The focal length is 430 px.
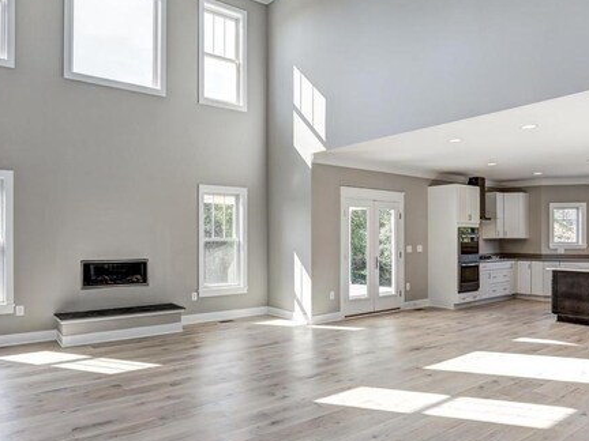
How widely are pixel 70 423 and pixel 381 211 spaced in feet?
19.7

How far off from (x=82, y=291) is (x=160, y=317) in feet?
3.57

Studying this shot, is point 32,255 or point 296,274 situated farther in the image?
point 296,274

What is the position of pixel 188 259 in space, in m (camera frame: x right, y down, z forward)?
(-1.64, 0.60, 6.46)

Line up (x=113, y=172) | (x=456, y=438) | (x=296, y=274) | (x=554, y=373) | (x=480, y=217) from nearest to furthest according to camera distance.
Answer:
(x=456, y=438)
(x=554, y=373)
(x=113, y=172)
(x=296, y=274)
(x=480, y=217)

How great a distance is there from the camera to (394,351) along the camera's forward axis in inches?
198

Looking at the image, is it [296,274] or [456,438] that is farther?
[296,274]

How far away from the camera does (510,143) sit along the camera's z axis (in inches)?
245

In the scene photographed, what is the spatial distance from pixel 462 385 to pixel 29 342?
4879 mm

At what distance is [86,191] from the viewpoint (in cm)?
552

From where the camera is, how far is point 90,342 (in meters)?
5.04

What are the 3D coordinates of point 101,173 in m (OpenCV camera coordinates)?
(-2.65, -0.64, 5.66)

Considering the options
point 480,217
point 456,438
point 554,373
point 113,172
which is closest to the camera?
point 456,438

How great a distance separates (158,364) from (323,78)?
458 cm

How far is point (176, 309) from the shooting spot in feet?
19.1

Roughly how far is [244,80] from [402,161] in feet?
9.70

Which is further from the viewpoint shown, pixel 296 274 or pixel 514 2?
pixel 296 274

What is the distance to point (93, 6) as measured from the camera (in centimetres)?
579

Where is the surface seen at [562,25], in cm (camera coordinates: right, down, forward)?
(237, -174, 422)

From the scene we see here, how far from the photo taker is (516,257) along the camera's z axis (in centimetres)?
1025

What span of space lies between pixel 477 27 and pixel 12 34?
535 cm

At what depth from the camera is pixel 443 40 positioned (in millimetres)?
5098

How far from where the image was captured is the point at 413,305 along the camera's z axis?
8.25 meters
